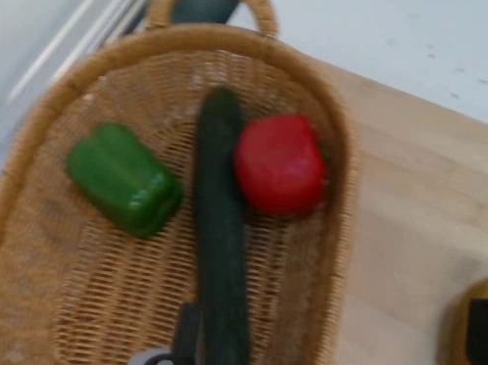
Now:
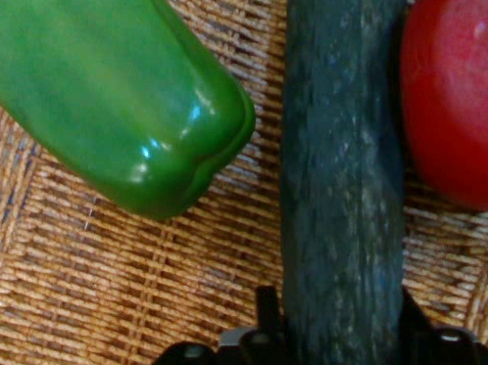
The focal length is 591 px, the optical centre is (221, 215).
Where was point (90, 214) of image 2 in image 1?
[109, 245]
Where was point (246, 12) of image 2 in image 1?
[180, 155]
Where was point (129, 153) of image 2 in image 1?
[129, 194]
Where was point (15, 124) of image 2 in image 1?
[74, 208]
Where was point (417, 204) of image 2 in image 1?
[260, 223]
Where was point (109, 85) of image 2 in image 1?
[120, 170]
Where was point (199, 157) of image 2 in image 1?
[158, 198]
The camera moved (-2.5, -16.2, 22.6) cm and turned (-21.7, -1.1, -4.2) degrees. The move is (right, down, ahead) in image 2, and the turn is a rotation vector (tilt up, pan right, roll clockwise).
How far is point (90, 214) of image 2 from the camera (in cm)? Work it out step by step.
Match in image 1: (109, 245)
Lens distortion: small
Without the rotation = (109, 245) rotated by (21.7, 1.1, 4.2) degrees = (121, 6)
Disparity in y = 6 − 214 = -208 px
Pixels from centre = 6 − 215 = -209 px
Depth = (focal length × move down − pixels from centre × move ahead) ÷ disparity = (591 × (-16.2) − (-209) × 22.6) ÷ (-208) = (-9574.2 − (-4723.4)) ÷ (-208) = -4850.8 ÷ (-208) = 23.3 cm
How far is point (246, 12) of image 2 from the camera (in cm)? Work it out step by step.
Match in image 1: (180, 155)
Lens distortion: small
Without the rotation = (180, 155) rotated by (21.7, 1.1, 4.2) degrees = (201, -95)
Disparity in y = -95 − 12 = -107 px
Pixels from centre = -95 − 215 = -310 px
Depth = (focal length × move down − pixels from centre × move ahead) ÷ disparity = (591 × (-16.2) − (-310) × 22.6) ÷ (-107) = (-9574.2 − (-7006)) ÷ (-107) = -2568.2 ÷ (-107) = 24.0 cm
